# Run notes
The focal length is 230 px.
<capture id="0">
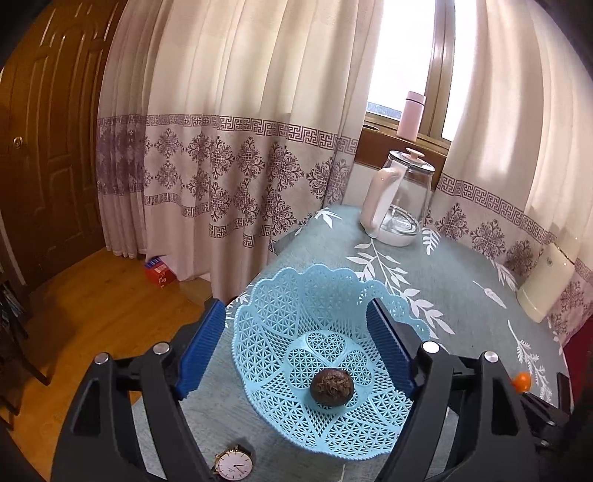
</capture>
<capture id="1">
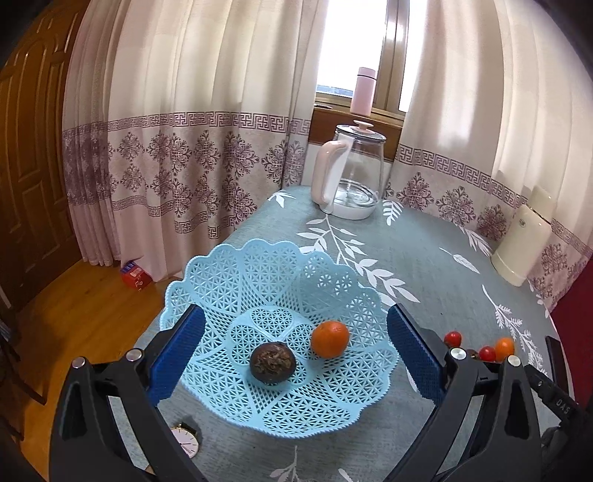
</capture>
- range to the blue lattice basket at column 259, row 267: 27.0 centimeters
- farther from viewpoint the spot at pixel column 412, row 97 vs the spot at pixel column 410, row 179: the spot at pixel column 410, row 179
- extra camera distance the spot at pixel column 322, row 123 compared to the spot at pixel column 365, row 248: 22.0 centimeters
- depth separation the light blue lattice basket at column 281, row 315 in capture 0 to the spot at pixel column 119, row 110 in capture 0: 52.8 centimeters
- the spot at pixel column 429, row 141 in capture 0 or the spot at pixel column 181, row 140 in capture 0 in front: the spot at pixel column 429, row 141 in capture 0
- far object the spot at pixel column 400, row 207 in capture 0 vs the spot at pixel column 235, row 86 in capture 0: the spot at pixel column 235, row 86 in capture 0
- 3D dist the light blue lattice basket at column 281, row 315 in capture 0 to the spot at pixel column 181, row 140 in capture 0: 89.1 centimeters
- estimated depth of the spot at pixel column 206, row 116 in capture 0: 74.4 centimeters
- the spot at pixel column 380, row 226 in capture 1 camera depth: 47.7 centimeters
